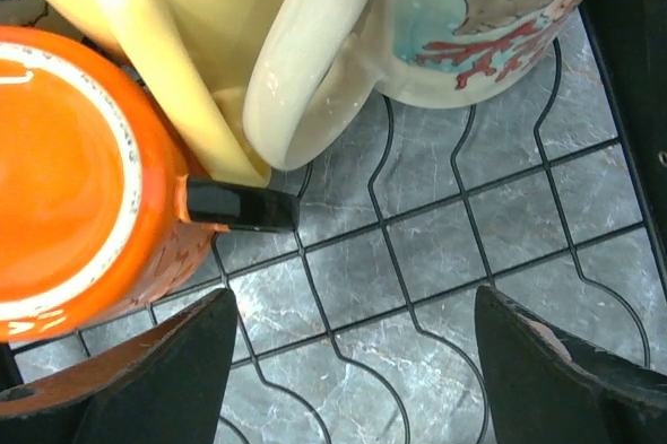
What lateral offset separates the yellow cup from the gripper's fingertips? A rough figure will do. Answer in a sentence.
It's 42 mm to the left.
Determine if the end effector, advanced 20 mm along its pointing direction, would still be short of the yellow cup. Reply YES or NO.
YES.
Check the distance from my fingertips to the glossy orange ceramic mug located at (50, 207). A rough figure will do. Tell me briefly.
My estimate: 85 mm.
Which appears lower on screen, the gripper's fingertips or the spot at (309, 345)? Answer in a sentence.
The spot at (309, 345) is lower in the photo.
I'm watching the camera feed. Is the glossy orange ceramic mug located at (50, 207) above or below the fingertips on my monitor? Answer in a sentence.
In the shot, the glossy orange ceramic mug located at (50, 207) is above the fingertips.
